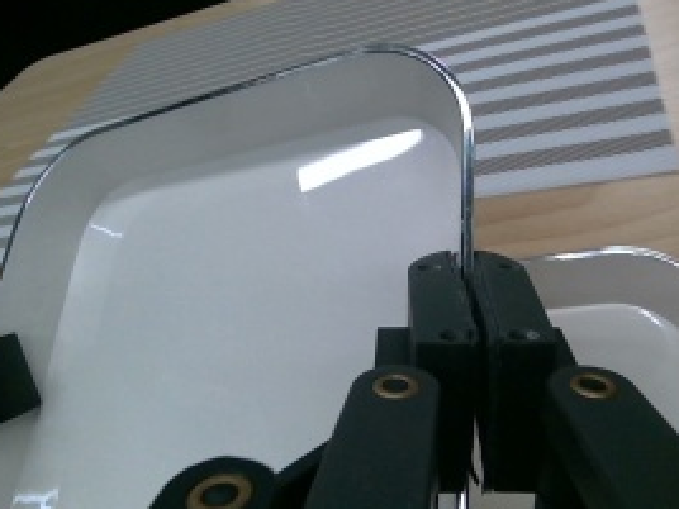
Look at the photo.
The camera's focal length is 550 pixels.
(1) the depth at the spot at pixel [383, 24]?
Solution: The depth is 0.388 m.
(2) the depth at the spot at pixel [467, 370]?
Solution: The depth is 0.075 m.
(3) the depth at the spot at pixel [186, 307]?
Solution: The depth is 0.183 m.
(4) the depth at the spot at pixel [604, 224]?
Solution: The depth is 0.192 m.
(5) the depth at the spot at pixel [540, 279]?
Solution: The depth is 0.170 m.
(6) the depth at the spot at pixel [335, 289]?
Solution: The depth is 0.160 m.
